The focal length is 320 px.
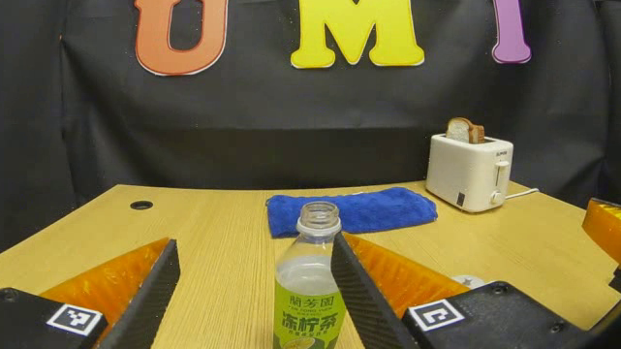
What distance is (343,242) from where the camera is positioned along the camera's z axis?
0.153m

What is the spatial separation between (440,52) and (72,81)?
0.982 meters

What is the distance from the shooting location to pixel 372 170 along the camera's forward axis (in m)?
0.749

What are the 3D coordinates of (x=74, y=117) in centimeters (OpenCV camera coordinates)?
(-63.8, -14.5, 64.1)

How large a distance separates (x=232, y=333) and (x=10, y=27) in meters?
0.876

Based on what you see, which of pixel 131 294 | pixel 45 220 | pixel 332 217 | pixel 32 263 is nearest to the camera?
pixel 131 294

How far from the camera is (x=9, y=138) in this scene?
46.6 centimetres

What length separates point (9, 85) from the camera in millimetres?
438

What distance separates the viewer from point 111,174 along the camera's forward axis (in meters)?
0.718

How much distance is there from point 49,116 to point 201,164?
1.486 ft

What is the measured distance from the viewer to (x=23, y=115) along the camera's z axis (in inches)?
19.66

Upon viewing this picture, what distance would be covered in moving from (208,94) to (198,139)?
0.414ft

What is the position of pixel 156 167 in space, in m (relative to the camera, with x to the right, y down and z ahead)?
(-0.394, -0.009, 0.722)

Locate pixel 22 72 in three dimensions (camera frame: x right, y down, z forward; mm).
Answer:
(-709, -248, 468)

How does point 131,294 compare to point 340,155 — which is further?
point 340,155

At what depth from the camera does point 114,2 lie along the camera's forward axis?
586 millimetres

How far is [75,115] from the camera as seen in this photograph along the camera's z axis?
64.1cm

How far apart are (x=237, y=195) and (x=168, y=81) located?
0.359 m

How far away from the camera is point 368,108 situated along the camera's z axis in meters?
0.682

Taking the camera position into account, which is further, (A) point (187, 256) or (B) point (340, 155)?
(B) point (340, 155)

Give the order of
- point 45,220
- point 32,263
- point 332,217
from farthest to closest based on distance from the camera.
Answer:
point 45,220 > point 32,263 > point 332,217

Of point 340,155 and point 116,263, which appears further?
point 340,155

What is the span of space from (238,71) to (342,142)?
306mm
